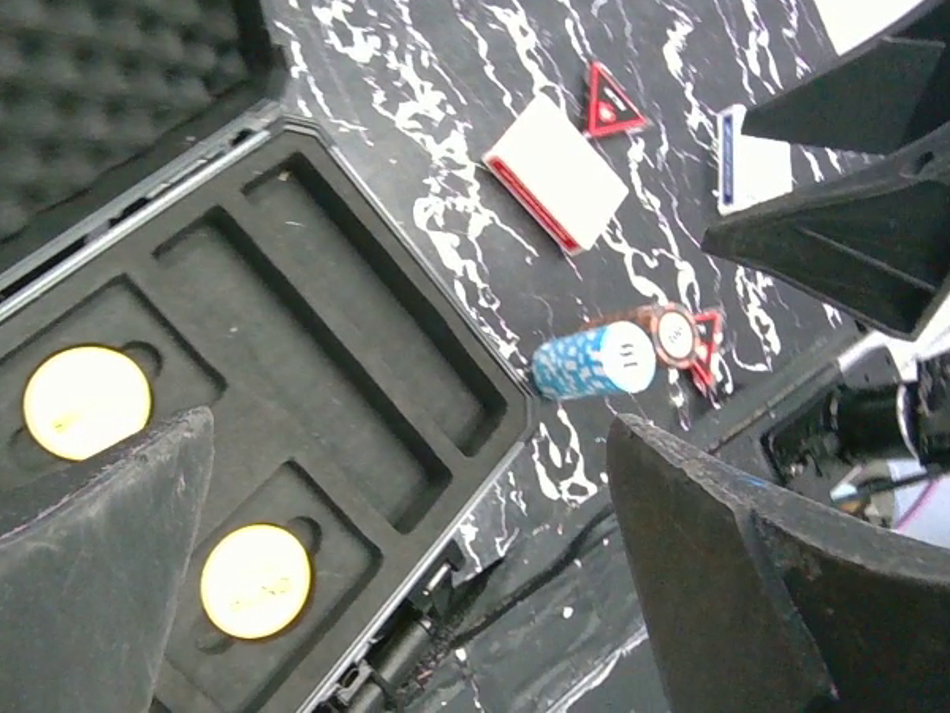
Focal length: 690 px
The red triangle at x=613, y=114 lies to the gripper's right.
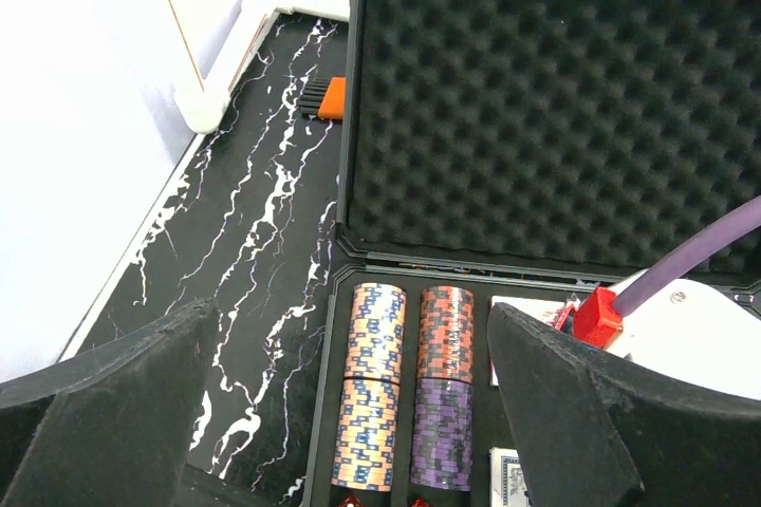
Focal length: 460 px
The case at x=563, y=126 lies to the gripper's right.
